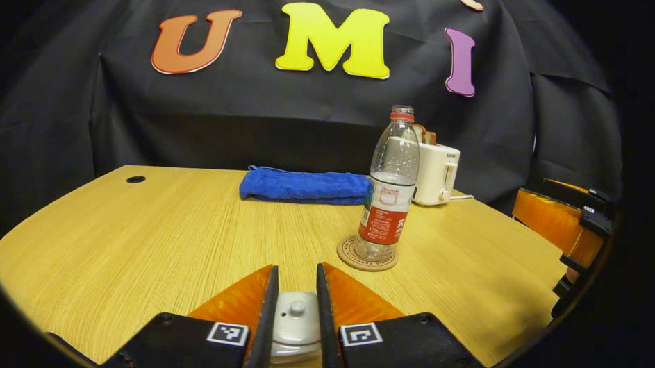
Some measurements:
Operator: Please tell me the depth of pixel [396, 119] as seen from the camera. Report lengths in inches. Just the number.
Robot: 9.5
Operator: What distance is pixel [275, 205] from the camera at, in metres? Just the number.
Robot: 0.416
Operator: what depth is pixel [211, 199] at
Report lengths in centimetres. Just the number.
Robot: 39.5
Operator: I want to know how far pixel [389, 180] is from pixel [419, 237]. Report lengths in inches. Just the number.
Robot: 7.1
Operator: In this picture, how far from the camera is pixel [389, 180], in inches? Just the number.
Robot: 9.6
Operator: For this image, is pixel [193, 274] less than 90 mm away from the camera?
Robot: No.
